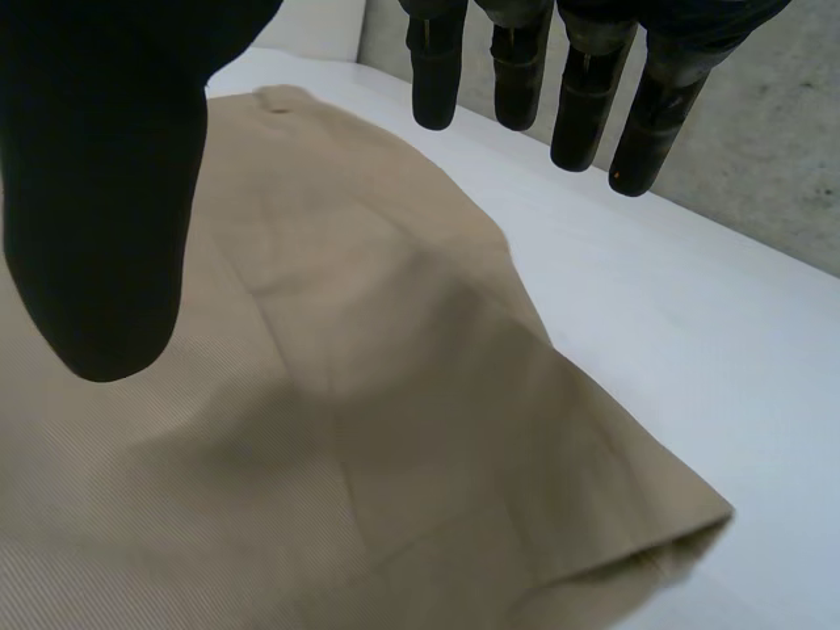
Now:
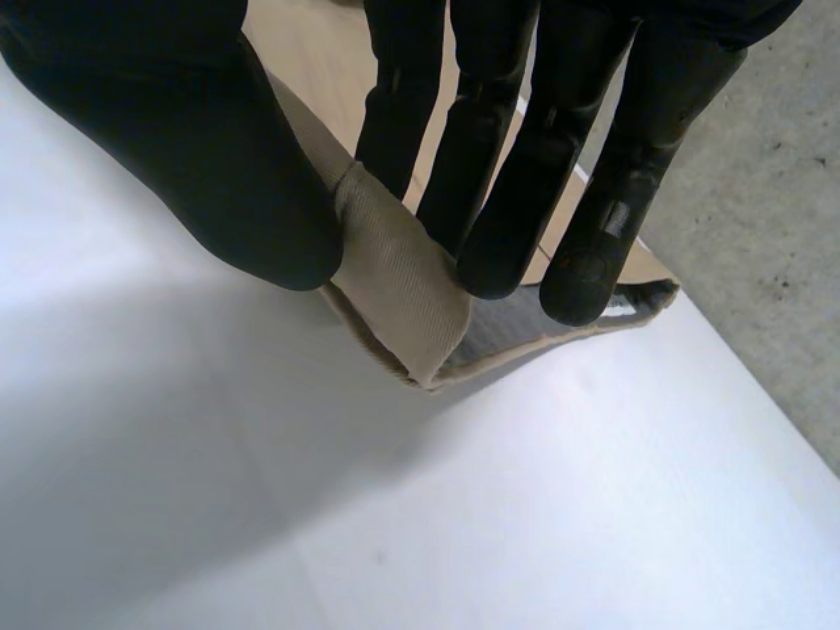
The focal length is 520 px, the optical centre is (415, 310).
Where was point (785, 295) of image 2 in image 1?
[833, 201]
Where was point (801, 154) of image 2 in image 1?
[787, 86]
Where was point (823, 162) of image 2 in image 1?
[809, 84]
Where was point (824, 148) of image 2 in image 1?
[805, 74]
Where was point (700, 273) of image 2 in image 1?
[749, 213]
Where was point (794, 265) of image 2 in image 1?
[828, 173]
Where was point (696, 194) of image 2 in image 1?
[714, 153]
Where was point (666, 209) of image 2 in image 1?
[694, 175]
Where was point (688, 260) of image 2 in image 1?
[734, 207]
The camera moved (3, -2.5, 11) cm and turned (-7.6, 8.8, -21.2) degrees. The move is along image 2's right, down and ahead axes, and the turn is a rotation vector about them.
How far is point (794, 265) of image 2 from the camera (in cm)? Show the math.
Match in image 1: (828, 173)
Lens distortion: small
Without the rotation = (828, 173) rotated by (7.6, -8.8, 21.2) degrees = (751, 251)
Shift in x = 751 − 794 = -43 px
Pixels from centre = 751 − 415 = 336 px
Depth = (focal length × move right − pixels from centre × move ahead) / shift = (520 × 3 − 336 × 11) / (-43) = (1560 − 3696) / (-43) = -2136 / (-43) = 49.7 cm
